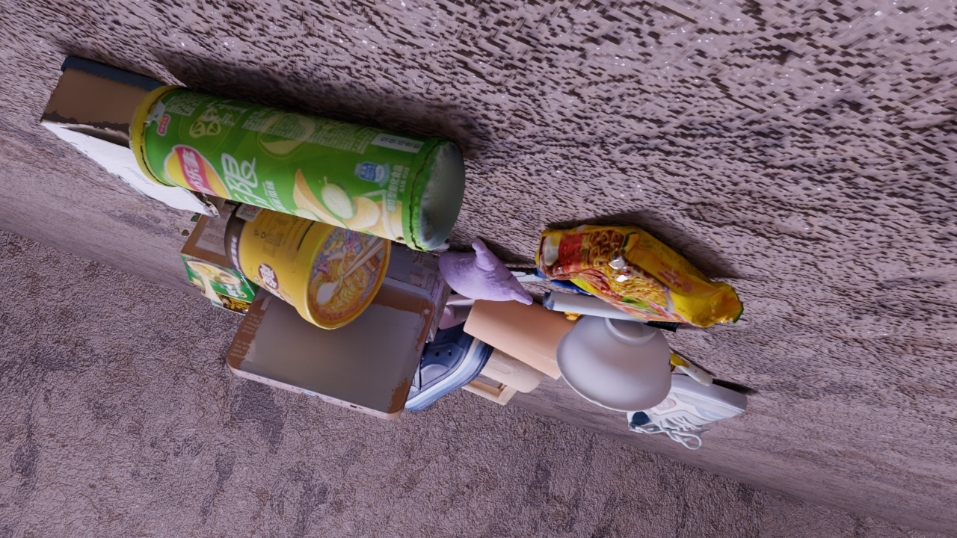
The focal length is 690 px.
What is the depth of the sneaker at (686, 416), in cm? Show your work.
Edge pixels: (629, 428), (747, 399)
Real size parallel to the image plane ≈ 17.7 cm
Size in the image = √((747 − 629)² + (428 − 399)²) = 122 px
Depth = focal length × real size ÷ size in the image = 690 × 17.7 ÷ 122 = 100.1 cm
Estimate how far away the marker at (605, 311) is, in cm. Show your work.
Edge pixels: (541, 301), (680, 324)
Real size parallel to the image plane ≈ 13.0 cm
Size in the image = √((680 − 541)² + (324 − 301)²) = 141 px
Depth = focal length × real size ÷ size in the image = 690 × 13.0 ÷ 141 = 63.6 cm
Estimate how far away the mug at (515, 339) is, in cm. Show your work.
Edge pixels: (464, 322), (560, 372)
Real size parallel to the image plane ≈ 12.5 cm
Size in the image = √((560 − 464)² + (372 − 322)²) = 108 px
Depth = focal length × real size ÷ size in the image = 690 × 12.5 ÷ 108 = 79.9 cm
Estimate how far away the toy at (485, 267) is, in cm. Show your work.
Edge pixels: (472, 241), (531, 303)
Real size parallel to the image plane ≈ 8.3 cm
Size in the image = √((531 − 472)² + (303 − 241)²) = 86 px
Depth = focal length × real size ÷ size in the image = 690 × 8.3 ÷ 86 = 66.6 cm
